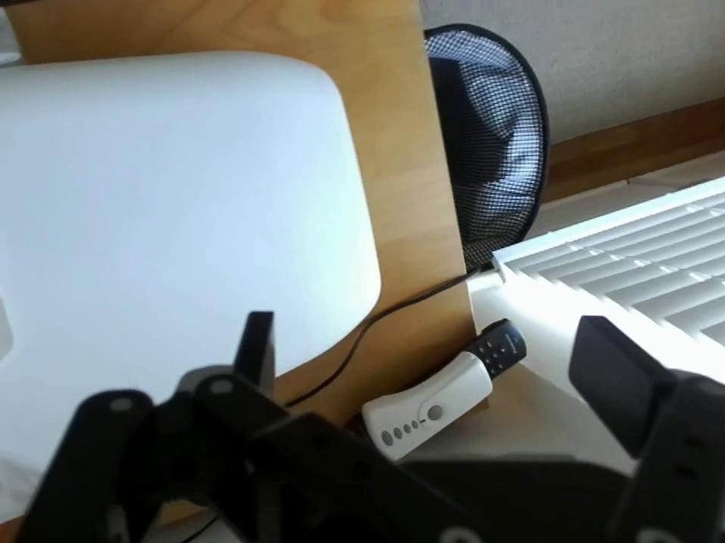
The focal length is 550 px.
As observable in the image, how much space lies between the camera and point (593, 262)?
80.7 centimetres

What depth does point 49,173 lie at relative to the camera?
279mm

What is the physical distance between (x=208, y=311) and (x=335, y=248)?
3.77 inches

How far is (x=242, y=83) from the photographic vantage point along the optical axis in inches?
12.90

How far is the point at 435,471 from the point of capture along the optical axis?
0.093m

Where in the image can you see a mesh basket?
(496, 143)

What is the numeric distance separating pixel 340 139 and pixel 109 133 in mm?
146

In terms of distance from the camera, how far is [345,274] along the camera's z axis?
0.389m

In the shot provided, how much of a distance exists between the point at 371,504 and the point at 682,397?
0.249ft

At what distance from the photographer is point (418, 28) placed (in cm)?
51.3

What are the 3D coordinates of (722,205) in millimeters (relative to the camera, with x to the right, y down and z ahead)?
(575, -106, 941)

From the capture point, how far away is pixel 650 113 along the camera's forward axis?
1.555 metres

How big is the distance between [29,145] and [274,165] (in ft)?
0.444

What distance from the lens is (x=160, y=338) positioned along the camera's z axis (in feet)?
1.078

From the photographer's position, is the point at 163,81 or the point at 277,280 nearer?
the point at 163,81

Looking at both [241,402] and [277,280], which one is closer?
[241,402]

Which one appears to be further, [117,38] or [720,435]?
[117,38]

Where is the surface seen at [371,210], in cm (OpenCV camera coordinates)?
(0.7, -5.8, 53.3)
